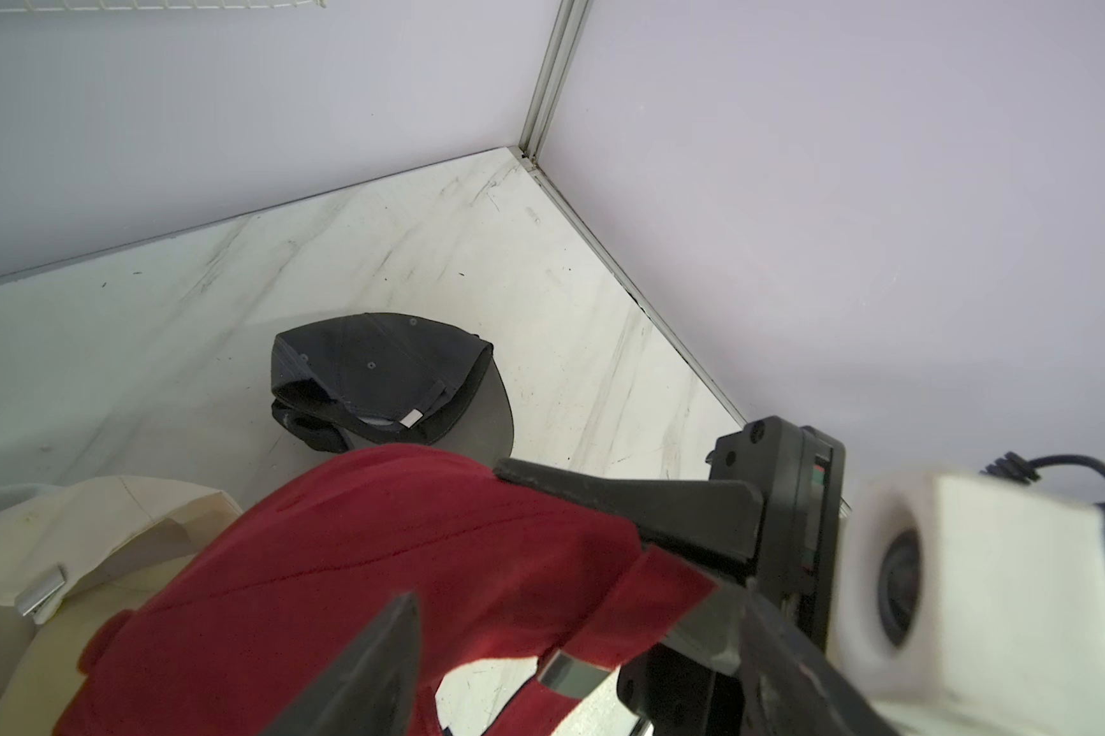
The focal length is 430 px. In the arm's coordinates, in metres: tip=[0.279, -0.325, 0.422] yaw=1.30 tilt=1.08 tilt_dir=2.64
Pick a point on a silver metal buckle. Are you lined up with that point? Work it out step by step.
Silver metal buckle: pixel (572, 673)
Spot straight below the gripper: (543, 628)
Offset right in the picture ≈ 0.011 m
Offset up in the picture ≈ -0.010 m
Picture right, in the arm's axes = (cos(yaw), sin(yaw)) = (cos(1.30), sin(1.30)) = (0.267, 0.964)
Picture up, in the arm's axes = (-sin(yaw), cos(yaw)) = (-0.964, 0.267)
Move = offset right * picture right + offset up * picture up = 0.011 * (0.267, 0.964) + (-0.010) * (-0.964, 0.267) = (0.013, 0.008) m
Goal = tip + move = (0.279, -0.325) + (0.013, 0.008) = (0.292, -0.317) m
Distance to move = sqrt(0.013^2 + 0.008^2) = 0.015 m
Lined up (within 0.02 m)? 0.015 < 0.02, so yes
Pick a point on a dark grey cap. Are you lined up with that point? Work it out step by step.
Dark grey cap: pixel (381, 376)
Spot straight below the gripper: (543, 628)
Offset right in the picture ≈ -0.090 m
Offset up in the picture ≈ 0.248 m
Picture right, in the arm's axes = (cos(yaw), sin(yaw)) = (cos(1.30), sin(1.30)) = (0.267, 0.964)
Picture up, in the arm's axes = (-sin(yaw), cos(yaw)) = (-0.964, 0.267)
Move = offset right * picture right + offset up * picture up = -0.090 * (0.267, 0.964) + 0.248 * (-0.964, 0.267) = (-0.263, -0.021) m
Goal = tip + move = (0.279, -0.325) + (-0.263, -0.021) = (0.016, -0.346) m
Distance to move = sqrt((-0.263)^2 + (-0.021)^2) = 0.264 m
Lined up (within 0.02 m)? 0.264 >= 0.02, so no
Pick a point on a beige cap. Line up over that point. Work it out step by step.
Beige cap: pixel (81, 562)
Spot straight below the gripper: (543, 628)
Offset right in the picture ≈ -0.210 m
Offset up in the picture ≈ 0.040 m
Picture right, in the arm's axes = (cos(yaw), sin(yaw)) = (cos(1.30), sin(1.30)) = (0.267, 0.964)
Picture up, in the arm's axes = (-sin(yaw), cos(yaw)) = (-0.964, 0.267)
Move = offset right * picture right + offset up * picture up = -0.210 * (0.267, 0.964) + 0.040 * (-0.964, 0.267) = (-0.095, -0.192) m
Goal = tip + move = (0.279, -0.325) + (-0.095, -0.192) = (0.184, -0.517) m
Distance to move = sqrt((-0.095)^2 + (-0.192)^2) = 0.214 m
Lined up already (within 0.02 m)? 0.214 >= 0.02, so no
